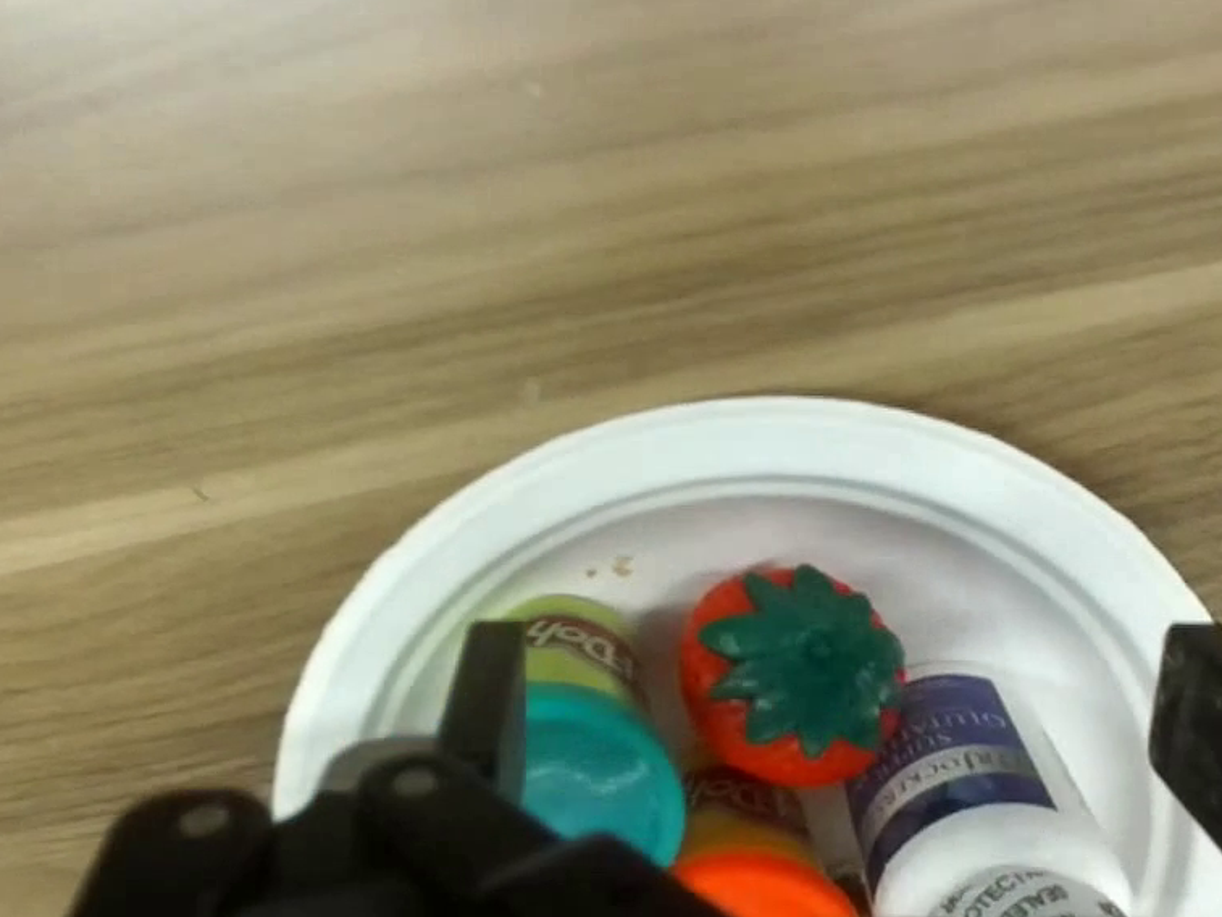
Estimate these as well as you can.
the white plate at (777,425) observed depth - 23 centimeters
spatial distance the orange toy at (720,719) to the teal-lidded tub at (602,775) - 3 centimeters
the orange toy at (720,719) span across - 4 centimeters
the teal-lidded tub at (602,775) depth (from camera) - 22 centimeters
